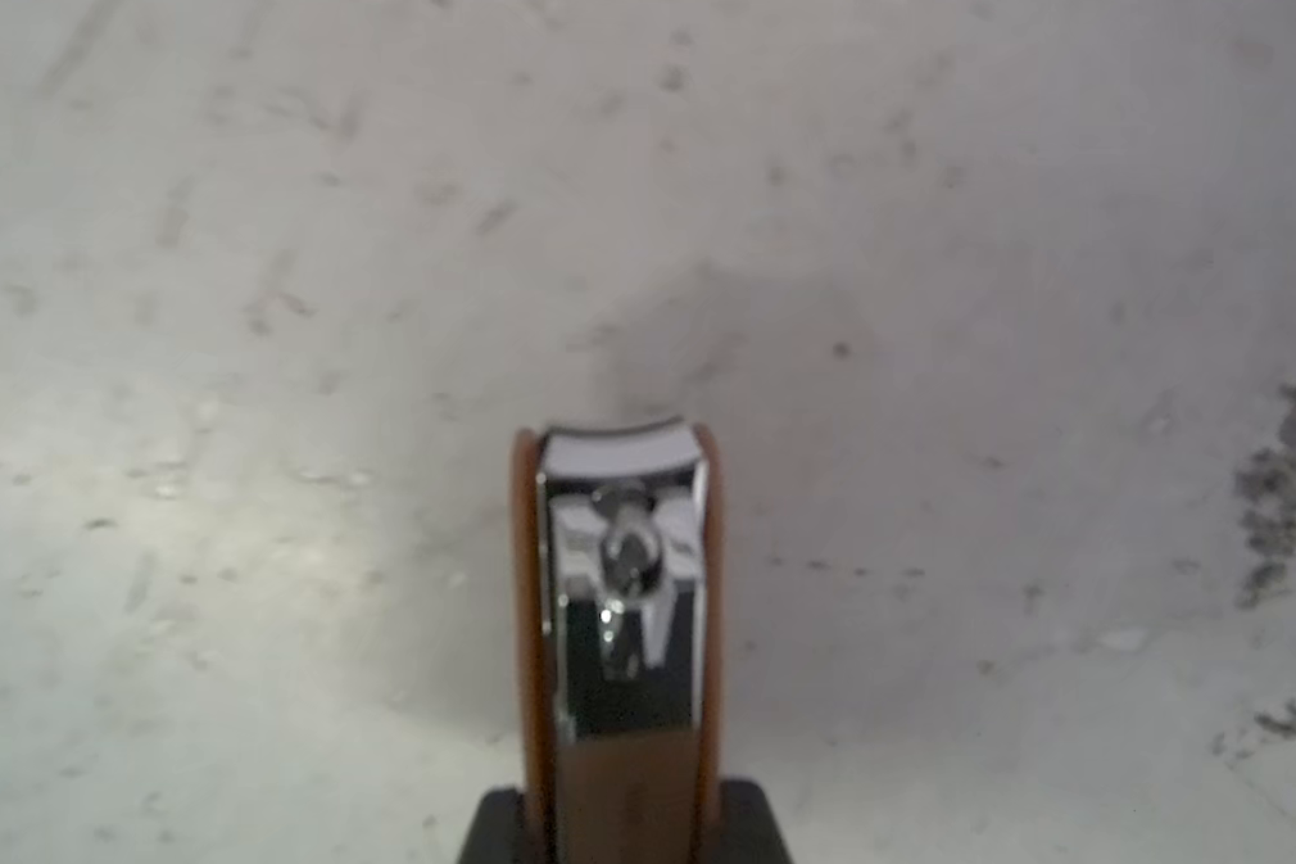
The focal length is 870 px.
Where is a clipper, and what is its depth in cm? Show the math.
Position in the image: (615, 493)
Edges: (526, 780), (716, 775)
Size in pixels = sqrt((716 - 526)^2 + (780 - 775)^2) = 190 px
Actual size ≈ 1.8 cm
Distance from the camera = focal length * actual size / size in pixels = 870 * 1.8 / 190 = 8.2 cm
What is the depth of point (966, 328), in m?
0.098
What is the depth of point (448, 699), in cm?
10.8
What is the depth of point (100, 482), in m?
0.100
